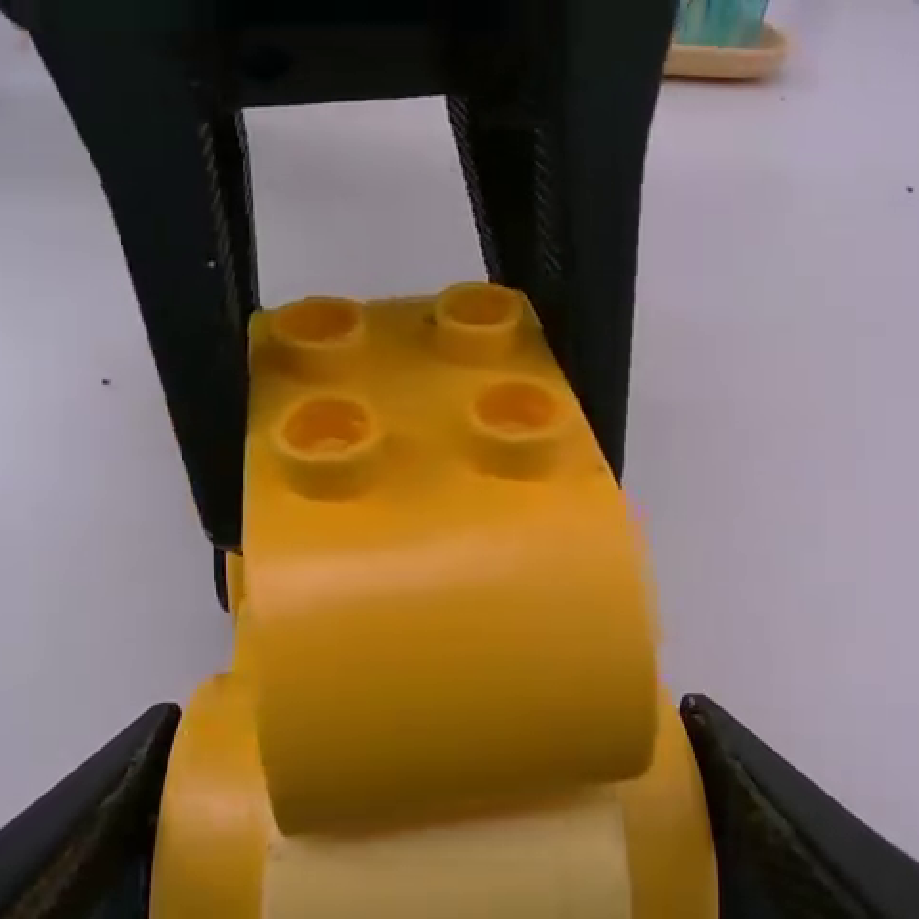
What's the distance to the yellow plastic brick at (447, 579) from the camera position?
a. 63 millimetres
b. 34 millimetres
a
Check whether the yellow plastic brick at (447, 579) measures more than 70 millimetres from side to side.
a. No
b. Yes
a
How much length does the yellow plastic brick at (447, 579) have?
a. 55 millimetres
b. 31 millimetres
a
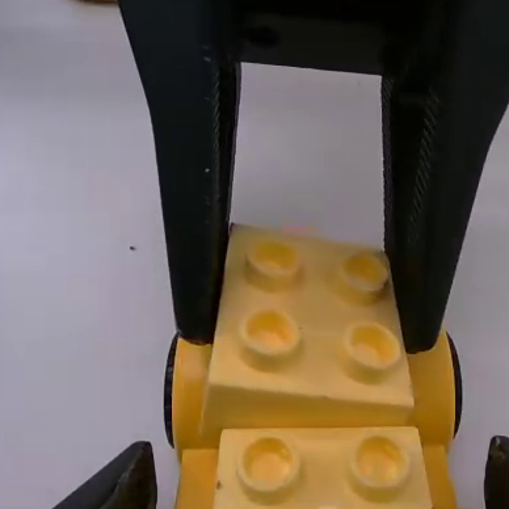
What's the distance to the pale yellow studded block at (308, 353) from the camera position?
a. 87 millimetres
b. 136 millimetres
a
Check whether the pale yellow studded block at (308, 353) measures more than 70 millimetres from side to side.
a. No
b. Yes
a
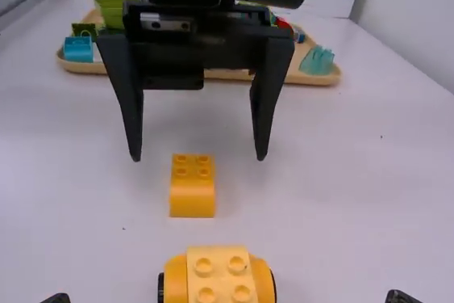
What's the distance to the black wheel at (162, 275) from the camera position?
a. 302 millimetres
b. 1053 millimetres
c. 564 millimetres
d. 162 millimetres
d
